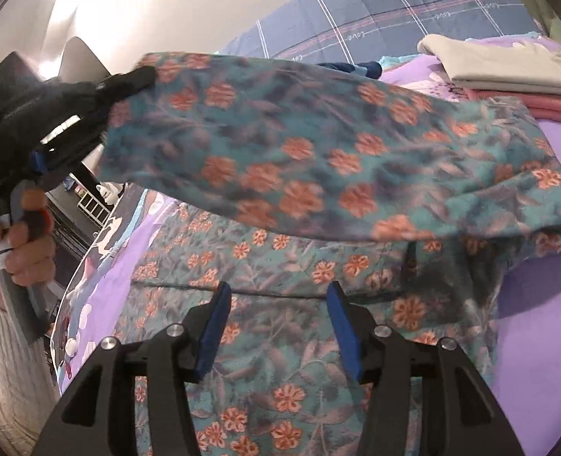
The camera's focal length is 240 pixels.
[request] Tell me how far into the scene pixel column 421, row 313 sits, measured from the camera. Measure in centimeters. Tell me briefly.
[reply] Pixel column 421, row 313 appears at a camera distance of 9.8 cm.
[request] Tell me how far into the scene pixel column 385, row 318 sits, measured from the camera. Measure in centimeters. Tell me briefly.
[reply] Pixel column 385, row 318 appears at a camera distance of 10.9 cm.
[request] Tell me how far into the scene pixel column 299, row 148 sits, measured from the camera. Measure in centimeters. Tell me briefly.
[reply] Pixel column 299, row 148 appears at a camera distance of 11.5 cm.
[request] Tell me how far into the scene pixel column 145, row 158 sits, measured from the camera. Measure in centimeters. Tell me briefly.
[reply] Pixel column 145, row 158 appears at a camera distance of 11.3 cm.
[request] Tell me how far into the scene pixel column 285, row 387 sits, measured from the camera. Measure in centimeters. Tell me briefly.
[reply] Pixel column 285, row 387 appears at a camera distance of 11.2 cm.
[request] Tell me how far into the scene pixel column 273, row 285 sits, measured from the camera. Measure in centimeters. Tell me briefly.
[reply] Pixel column 273, row 285 appears at a camera distance of 17.3 cm.
